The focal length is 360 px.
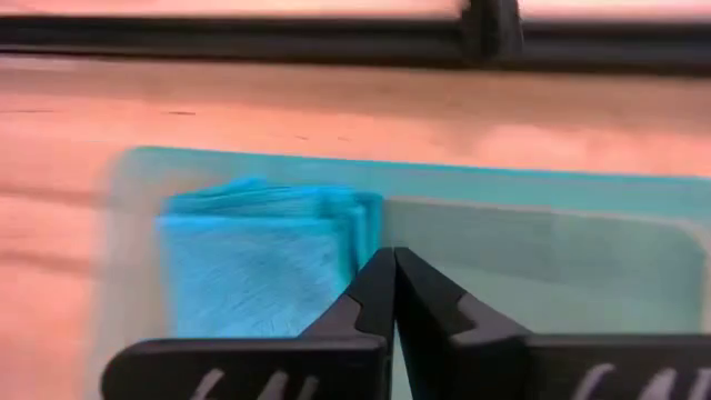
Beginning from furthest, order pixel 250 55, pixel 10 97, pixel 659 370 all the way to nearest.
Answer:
1. pixel 10 97
2. pixel 250 55
3. pixel 659 370

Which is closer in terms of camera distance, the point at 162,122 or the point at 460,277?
the point at 460,277

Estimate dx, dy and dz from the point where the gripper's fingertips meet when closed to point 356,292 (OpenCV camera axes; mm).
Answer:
(-12, 0, -34)

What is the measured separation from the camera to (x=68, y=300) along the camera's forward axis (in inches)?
8.81

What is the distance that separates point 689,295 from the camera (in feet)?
0.533

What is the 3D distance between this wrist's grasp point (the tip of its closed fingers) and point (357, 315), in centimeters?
4.6

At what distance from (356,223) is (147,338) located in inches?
5.76

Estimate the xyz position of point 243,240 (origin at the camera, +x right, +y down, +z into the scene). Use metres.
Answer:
(-0.059, 0.019, 0.181)

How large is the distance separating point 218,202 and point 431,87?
0.127 metres

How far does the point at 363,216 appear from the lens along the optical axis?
17.9 centimetres

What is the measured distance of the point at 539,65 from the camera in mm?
170

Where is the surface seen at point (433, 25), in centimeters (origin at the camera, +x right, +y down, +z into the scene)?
(3.5, -8.4, 17.1)

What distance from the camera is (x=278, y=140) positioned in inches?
7.96

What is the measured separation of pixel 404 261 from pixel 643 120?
0.152 meters

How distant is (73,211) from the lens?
0.745 feet

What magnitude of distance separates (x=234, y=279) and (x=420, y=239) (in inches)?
3.82

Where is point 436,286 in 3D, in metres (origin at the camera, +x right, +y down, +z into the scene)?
(0.016, 0.018, 0.078)

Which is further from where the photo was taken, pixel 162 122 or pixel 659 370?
pixel 162 122

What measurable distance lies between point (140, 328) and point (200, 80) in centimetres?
15.2

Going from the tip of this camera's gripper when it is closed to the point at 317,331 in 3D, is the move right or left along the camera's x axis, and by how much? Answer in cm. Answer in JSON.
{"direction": "left", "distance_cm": 1.8}

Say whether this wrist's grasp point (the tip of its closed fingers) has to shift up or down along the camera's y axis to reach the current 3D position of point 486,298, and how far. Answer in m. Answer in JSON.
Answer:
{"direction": "down", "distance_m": 0.030}

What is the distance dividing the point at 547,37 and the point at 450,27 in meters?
0.043

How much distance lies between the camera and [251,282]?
182 millimetres

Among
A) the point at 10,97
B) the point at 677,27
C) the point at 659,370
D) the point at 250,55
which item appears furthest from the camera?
the point at 10,97

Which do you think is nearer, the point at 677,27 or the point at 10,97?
the point at 677,27

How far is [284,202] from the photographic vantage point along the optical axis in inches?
7.30

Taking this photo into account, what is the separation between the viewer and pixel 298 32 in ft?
0.612
